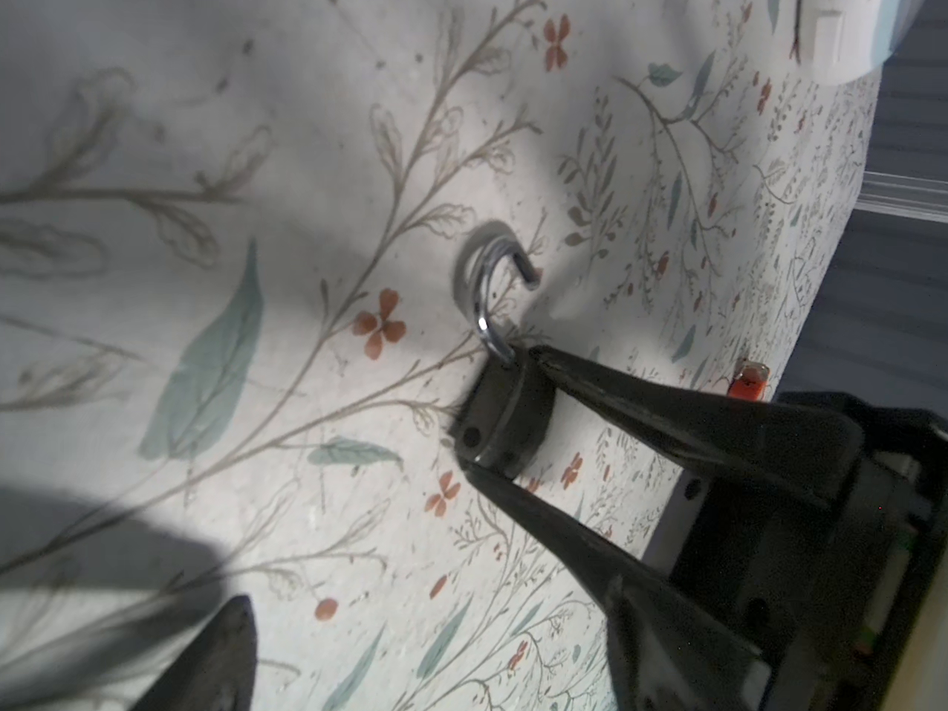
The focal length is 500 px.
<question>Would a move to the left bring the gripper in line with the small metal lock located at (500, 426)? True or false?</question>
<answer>False.</answer>
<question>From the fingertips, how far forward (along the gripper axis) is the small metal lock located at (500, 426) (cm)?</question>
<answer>5.3</answer>
